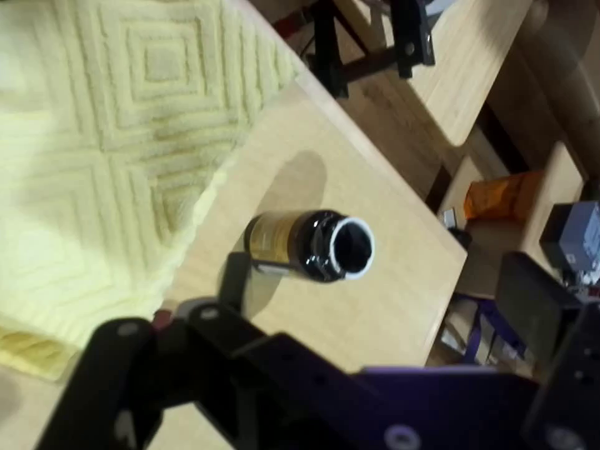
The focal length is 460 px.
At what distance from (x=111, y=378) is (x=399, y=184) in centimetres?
36.3

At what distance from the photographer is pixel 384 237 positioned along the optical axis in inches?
16.14

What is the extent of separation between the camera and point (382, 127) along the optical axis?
1.479 metres

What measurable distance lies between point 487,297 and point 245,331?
144.9 cm

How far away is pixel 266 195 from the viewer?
0.334 metres

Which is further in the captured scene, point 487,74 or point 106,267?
point 487,74

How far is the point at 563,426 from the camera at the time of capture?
2.79 inches

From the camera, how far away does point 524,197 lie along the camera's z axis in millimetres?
1459

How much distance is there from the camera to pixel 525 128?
1.640m

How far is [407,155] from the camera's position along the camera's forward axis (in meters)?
1.560

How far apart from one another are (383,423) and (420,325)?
1.279 feet

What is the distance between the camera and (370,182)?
1.313ft

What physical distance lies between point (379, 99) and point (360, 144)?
3.747ft

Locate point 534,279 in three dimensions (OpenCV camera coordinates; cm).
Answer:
(7.1, 1.7, 14.0)

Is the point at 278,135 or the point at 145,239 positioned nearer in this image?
the point at 145,239

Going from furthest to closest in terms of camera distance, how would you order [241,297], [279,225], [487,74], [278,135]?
[487,74] > [278,135] > [279,225] > [241,297]

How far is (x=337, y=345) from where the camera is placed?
0.376 m

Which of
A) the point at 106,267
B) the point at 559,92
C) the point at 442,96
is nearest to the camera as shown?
the point at 106,267

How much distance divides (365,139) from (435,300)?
0.177 m

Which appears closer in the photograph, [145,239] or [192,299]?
[145,239]

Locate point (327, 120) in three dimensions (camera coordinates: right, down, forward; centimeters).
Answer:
(2.2, -8.4, 37.1)

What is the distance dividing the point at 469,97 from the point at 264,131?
27.3cm

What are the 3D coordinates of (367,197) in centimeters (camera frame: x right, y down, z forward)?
(5.9, -2.3, 39.8)
